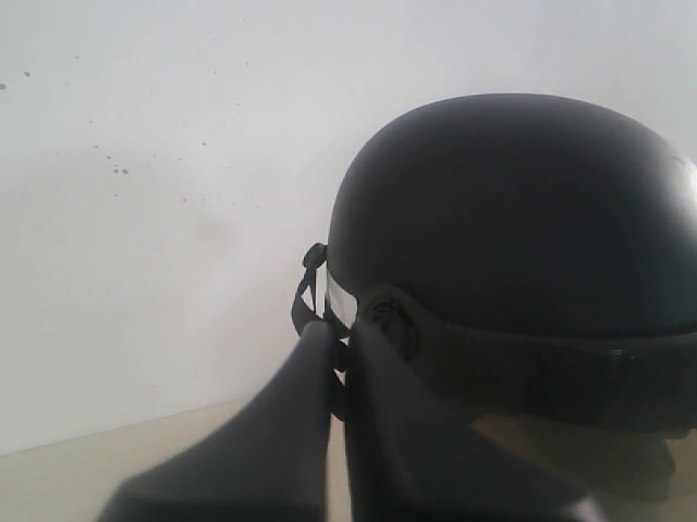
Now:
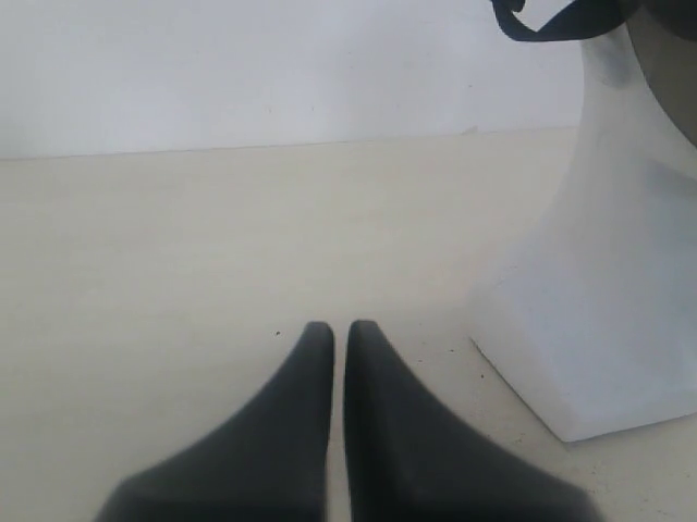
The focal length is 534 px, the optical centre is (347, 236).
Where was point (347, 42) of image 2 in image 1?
[231, 316]
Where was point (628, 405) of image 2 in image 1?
out of view
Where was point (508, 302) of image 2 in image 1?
out of view
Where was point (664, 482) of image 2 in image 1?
out of view
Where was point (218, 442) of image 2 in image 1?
on the gripper
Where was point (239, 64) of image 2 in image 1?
[127, 351]
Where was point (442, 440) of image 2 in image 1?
on the gripper
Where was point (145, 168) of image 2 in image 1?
[27, 472]
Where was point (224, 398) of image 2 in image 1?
out of view
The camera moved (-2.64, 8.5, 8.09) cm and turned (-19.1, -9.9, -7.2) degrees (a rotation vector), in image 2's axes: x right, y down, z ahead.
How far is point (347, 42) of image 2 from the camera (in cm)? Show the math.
In image 1: (231, 316)
Lens distortion: small
Corrected for the turn = (231, 316) rotated by (19.1, 9.9, 7.2) degrees = (327, 127)
Parallax in y = 127 - 42 = 85 px
Pixels from centre = 127 - 236 = -109 px
Depth = (focal length × move down - pixels from centre × move ahead) / parallax = (534 × 8.5 - (-109) × 8.09) / 85 = (4539 - (-881.81)) / 85 = 5420.81 / 85 = 63.8 cm
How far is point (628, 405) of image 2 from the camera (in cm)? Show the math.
In image 1: out of view, so can't triangulate
Depth by eye ≈ 32.8 cm
